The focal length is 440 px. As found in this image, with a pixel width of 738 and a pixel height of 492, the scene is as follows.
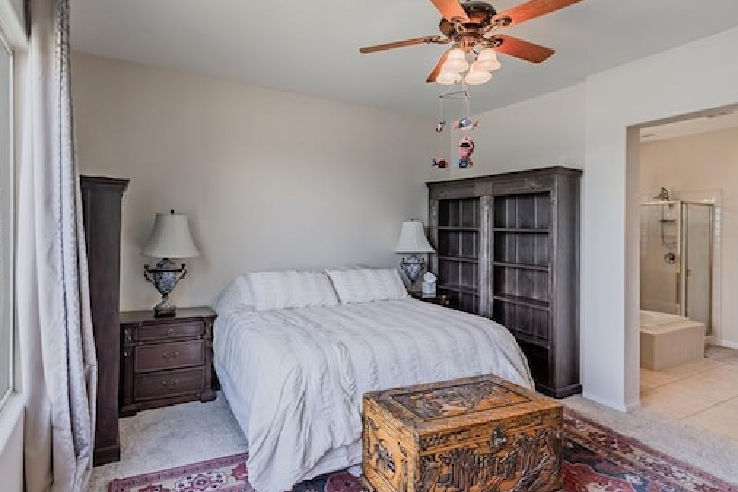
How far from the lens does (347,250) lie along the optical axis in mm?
4531

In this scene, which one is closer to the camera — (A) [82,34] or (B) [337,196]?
(A) [82,34]

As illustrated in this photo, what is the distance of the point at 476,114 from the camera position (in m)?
4.92

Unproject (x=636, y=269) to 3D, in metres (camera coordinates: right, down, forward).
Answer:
(2.07, 0.17, 3.62)

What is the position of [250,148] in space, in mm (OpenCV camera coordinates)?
(-1107, -907, 3920)

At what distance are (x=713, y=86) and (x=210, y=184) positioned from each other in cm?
373

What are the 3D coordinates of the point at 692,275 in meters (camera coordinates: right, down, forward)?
(4.03, 0.35, 5.91)

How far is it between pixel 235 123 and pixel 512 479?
334cm

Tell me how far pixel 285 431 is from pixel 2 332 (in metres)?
1.32

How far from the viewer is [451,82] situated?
8.05 feet

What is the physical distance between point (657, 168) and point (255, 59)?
18.5 ft

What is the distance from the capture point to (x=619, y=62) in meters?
3.43

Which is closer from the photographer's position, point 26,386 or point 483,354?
point 26,386

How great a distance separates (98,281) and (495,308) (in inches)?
132

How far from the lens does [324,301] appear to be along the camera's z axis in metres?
3.69

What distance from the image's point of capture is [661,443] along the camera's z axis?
303 cm

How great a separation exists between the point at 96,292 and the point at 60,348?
0.57 meters

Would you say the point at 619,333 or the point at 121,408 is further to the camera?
the point at 619,333

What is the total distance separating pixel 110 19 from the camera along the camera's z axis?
8.53 ft

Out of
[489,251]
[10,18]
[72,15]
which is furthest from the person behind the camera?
[489,251]

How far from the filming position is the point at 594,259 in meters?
3.76

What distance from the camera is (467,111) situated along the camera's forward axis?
4738mm

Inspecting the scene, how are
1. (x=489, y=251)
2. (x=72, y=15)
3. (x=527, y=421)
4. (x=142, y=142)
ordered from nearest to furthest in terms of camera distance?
(x=527, y=421)
(x=72, y=15)
(x=142, y=142)
(x=489, y=251)
